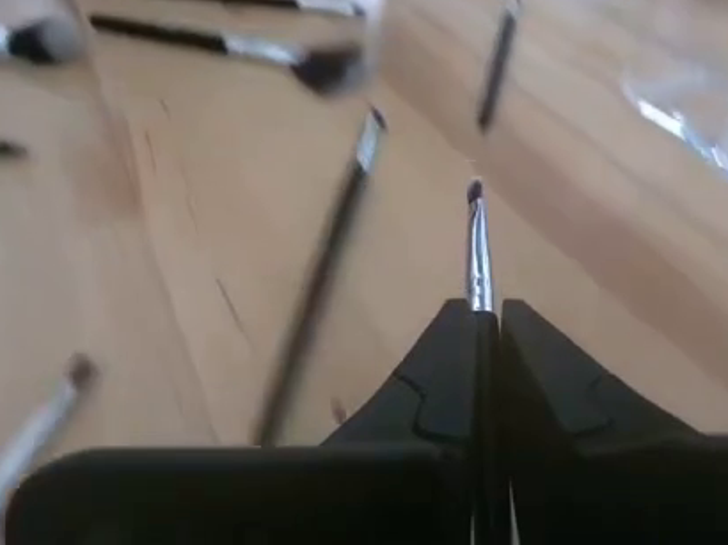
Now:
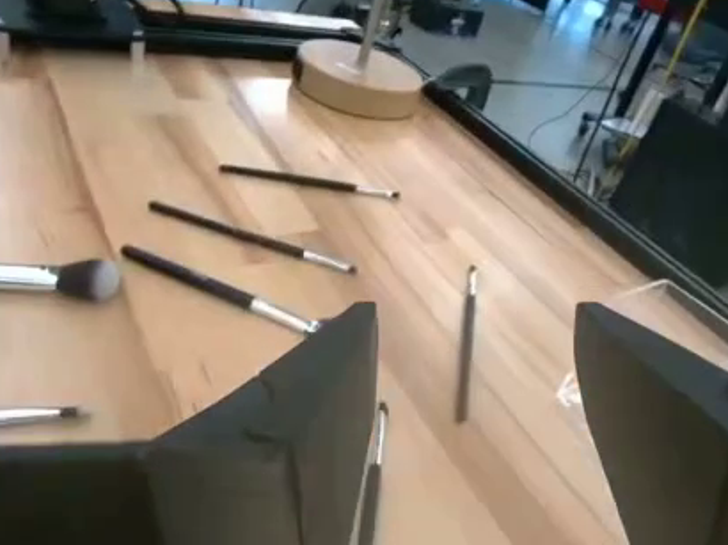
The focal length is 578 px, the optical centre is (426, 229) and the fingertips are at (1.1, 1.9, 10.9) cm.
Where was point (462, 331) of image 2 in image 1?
[495, 46]
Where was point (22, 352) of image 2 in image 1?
out of view
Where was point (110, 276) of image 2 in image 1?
[67, 34]
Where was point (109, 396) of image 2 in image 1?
[56, 138]
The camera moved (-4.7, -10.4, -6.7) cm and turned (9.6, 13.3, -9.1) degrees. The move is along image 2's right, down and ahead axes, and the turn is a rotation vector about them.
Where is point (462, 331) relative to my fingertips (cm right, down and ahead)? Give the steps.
Match in image 1: (495, 46)
Lens distortion: small
Without the rotation = (495, 46) rotated by (-9.6, -13.3, 9.1) degrees = (380, 151)
Shift in y = 151 - 331 = -180 px
Pixels from centre = 151 - 229 = -78 px
Depth = (focal length * move down - pixels from centre * move ahead) / shift = (578 * (-10.4) - (-78) * (-6.7)) / (-180) = (-6011.2 - 522.6) / (-180) = -6533.8 / (-180) = 36.3 cm
Right of the camera = (x - centre x) * depth / focal length = (462 - 426) * 36.3 / 578 = 2.3 cm
Down from the camera = (y - centre y) * depth / focal length = (331 - 229) * 36.3 / 578 = 6.4 cm
From the fingertips = (right, down, depth) - fingertips = (2.3, 6.4, 36.3) - (1.1, 1.9, 10.9) = (1.2, 4.5, 25.4) cm
Between the fingers? no
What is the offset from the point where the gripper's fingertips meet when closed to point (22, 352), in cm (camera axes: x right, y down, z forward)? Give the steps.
Match in image 1: out of view, so can't triangulate
Estimated depth: about 26.3 cm
Right of the camera: about -18.6 cm
Down from the camera: about 5.7 cm
From the fingertips = (right, down, depth) - fingertips = (-18.6, 5.7, 26.3) - (1.1, 1.9, 10.9) = (-19.7, 3.8, 15.4) cm
Between the fingers? no
